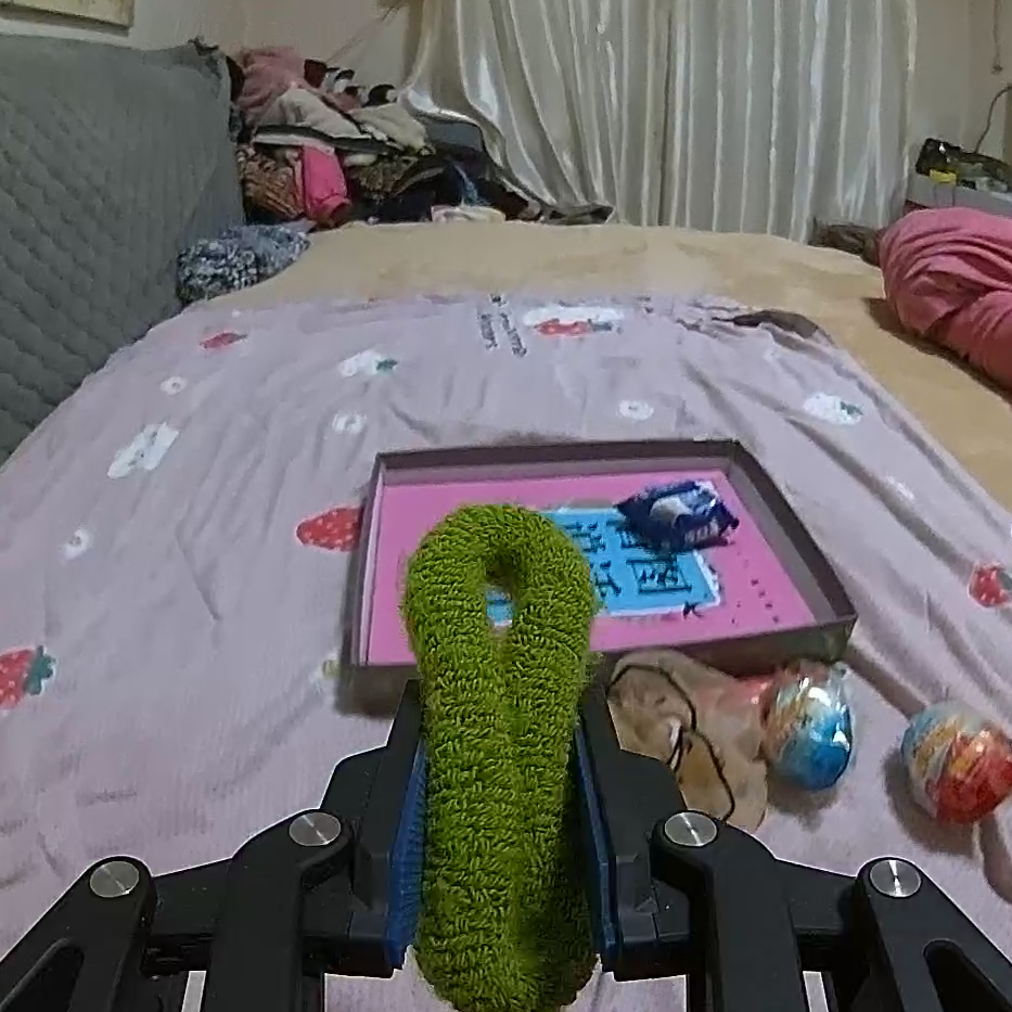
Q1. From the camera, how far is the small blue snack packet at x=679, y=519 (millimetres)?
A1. About 461 millimetres

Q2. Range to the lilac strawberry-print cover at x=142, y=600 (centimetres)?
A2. About 41.3 centimetres

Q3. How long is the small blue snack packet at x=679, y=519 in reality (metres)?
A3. About 0.077 metres

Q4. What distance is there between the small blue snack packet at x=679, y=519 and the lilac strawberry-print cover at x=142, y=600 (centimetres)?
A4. About 38.0 centimetres

